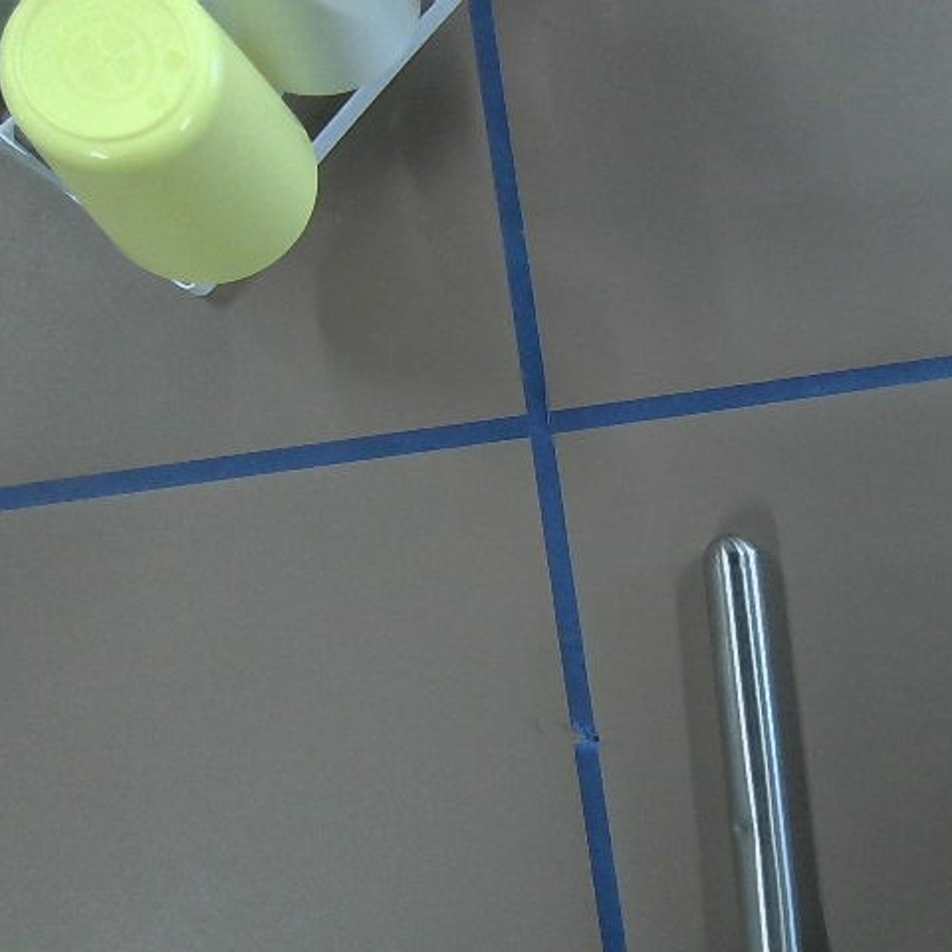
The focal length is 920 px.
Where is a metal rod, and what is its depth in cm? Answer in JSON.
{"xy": [736, 594], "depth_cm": 38.4}
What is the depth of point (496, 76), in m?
0.40
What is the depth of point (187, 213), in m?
0.27
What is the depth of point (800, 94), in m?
0.41
